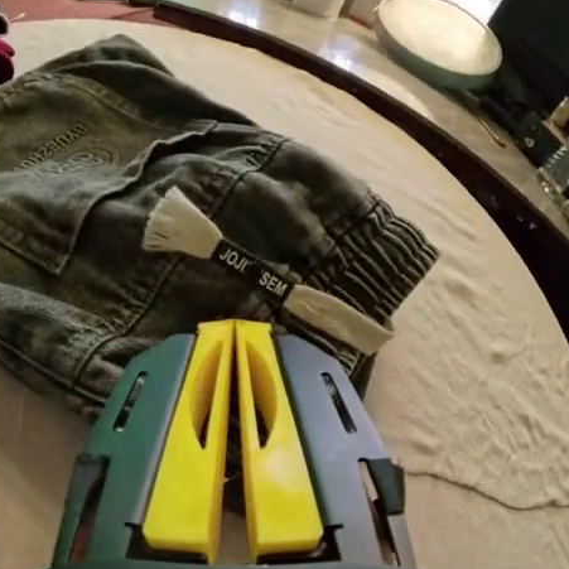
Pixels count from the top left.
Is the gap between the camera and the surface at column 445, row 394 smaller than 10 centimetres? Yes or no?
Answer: no
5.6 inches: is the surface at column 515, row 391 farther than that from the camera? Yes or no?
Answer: yes
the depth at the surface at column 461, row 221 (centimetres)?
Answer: 41.0 centimetres
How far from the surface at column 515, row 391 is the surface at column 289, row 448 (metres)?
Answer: 0.309 metres
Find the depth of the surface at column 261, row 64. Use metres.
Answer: 0.469 metres
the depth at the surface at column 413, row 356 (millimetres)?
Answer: 256 millimetres
